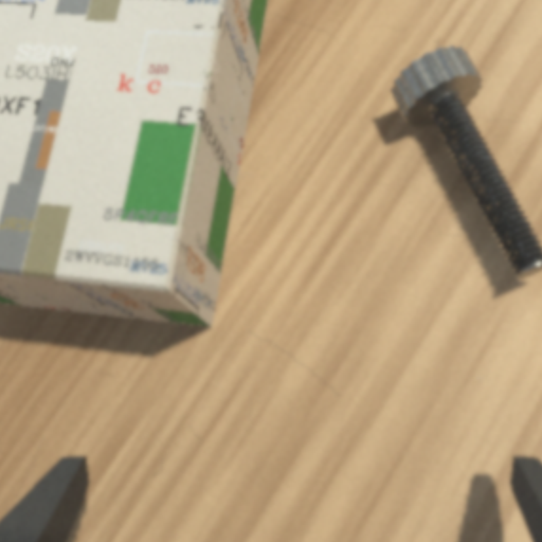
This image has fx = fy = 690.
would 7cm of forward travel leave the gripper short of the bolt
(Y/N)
N
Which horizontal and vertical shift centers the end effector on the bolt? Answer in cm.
3.2 to the right, 6.3 up
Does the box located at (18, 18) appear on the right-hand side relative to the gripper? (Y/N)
N
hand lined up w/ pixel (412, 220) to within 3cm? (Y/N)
N
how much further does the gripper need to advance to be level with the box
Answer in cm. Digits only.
4.8
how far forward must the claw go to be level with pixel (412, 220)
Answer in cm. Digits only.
4.5
